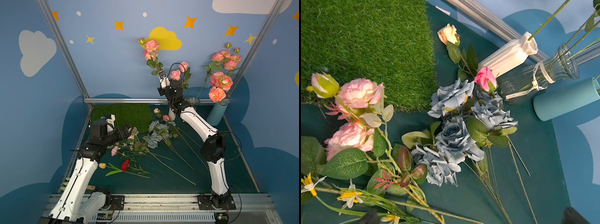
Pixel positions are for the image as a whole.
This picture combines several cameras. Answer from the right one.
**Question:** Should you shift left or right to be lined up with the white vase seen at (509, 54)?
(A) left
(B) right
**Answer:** (B) right

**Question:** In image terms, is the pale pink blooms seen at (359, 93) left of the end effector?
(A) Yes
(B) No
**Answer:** (A) Yes

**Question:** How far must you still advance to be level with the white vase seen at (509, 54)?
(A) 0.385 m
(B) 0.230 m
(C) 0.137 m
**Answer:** (A) 0.385 m

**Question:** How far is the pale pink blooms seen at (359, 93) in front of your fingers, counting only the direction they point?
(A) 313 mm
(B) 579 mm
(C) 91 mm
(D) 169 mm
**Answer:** (D) 169 mm

